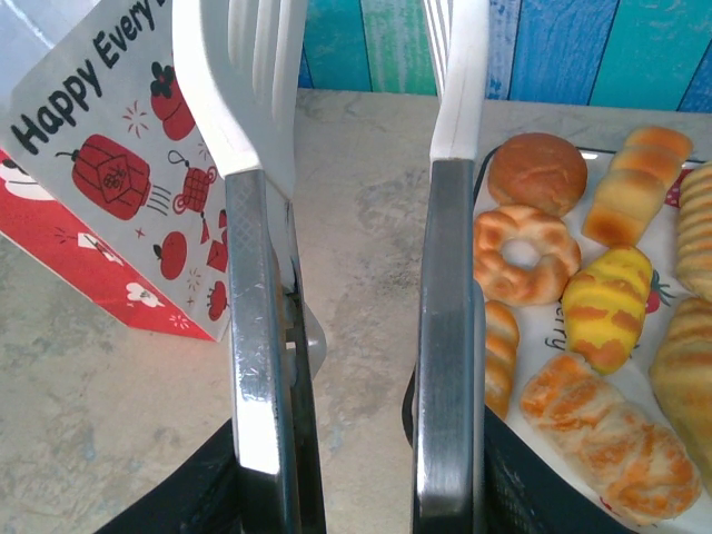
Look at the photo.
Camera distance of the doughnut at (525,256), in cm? 40.8 centimetres.
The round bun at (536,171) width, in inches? 3.6 inches.
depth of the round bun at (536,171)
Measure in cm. 41.2 centimetres.
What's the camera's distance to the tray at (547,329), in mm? 369 millimetres.
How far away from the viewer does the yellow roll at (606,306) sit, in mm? 333 millimetres.
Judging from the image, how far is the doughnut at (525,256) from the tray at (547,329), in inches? 2.9 inches.
